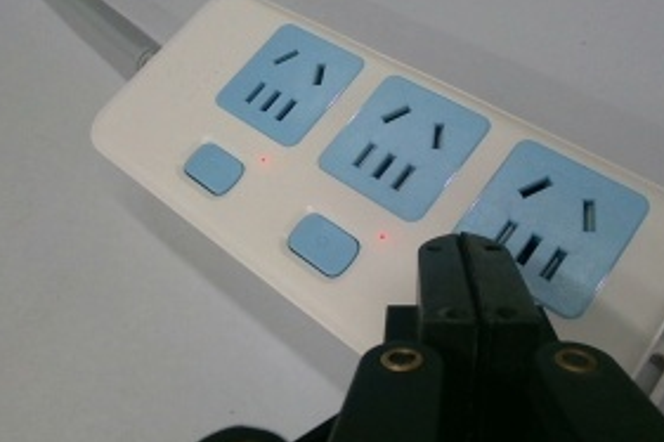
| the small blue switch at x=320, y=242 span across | 11 mm |
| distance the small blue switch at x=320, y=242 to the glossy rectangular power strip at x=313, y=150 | 27 mm |
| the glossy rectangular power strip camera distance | 136 mm |
